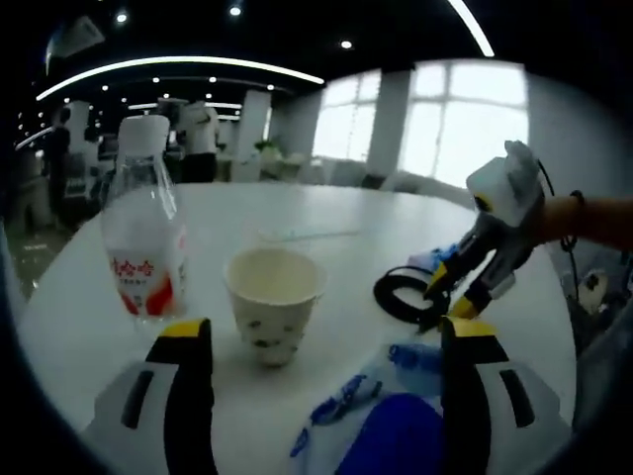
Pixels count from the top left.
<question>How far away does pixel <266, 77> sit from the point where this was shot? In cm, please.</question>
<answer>Estimated at 384.3cm.</answer>
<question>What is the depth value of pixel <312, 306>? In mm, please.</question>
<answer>It's 132mm away.</answer>
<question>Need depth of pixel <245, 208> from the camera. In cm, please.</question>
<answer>Roughly 52.8cm.</answer>
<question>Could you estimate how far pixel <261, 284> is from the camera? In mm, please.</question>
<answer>I'd say 155mm.</answer>
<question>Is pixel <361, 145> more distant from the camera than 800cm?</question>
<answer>no</answer>
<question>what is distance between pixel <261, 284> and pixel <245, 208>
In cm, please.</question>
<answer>It's about 41.9cm.</answer>
